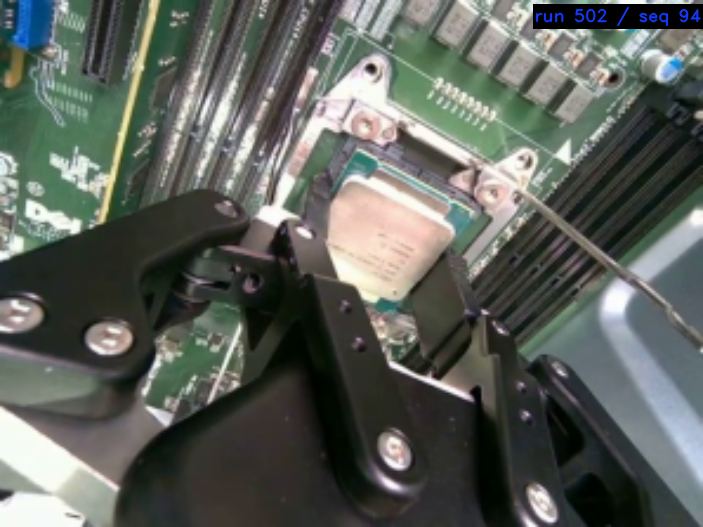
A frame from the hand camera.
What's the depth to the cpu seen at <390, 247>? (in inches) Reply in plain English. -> From the lens, the cpu seen at <390, 247> is about 5.9 in away.
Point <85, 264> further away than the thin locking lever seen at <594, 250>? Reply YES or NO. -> NO
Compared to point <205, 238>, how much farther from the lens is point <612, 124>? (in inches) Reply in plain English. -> Along the optical axis, point <612, 124> is offset behind point <205, 238> by 1.5 in.
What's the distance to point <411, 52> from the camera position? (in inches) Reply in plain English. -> In this image, the depth of point <411, 52> is roughly 4.8 in.
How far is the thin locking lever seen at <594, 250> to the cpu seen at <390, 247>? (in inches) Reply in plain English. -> The cpu seen at <390, 247> lies at a distance from the thin locking lever seen at <594, 250> of about 2.5 in.
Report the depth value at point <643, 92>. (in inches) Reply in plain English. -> The estimated depth of point <643, 92> from the camera is 5.0 in.
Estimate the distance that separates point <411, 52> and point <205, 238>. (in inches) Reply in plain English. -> The vector from point <411, 52> to point <205, 238> has a length of 3.0 in.
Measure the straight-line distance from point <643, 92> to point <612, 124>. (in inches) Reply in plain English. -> Between point <643, 92> and point <612, 124>, the distance is 0.4 in.
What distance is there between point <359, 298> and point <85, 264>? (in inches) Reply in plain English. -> Measured point to point, point <359, 298> and point <85, 264> are 2.0 in apart.
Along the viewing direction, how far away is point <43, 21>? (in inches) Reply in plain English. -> The camera depth at point <43, 21> is 4.5 in.
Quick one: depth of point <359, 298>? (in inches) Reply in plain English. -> Point <359, 298> is at a depth of 3.6 in.
